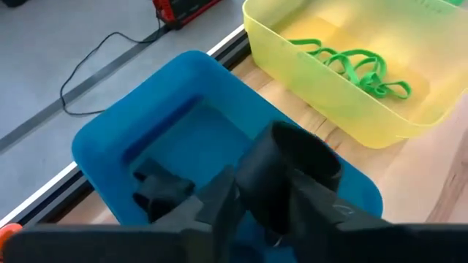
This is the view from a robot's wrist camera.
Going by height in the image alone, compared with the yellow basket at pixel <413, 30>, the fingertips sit lower.
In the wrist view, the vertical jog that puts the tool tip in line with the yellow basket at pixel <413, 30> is 7.2 cm up.
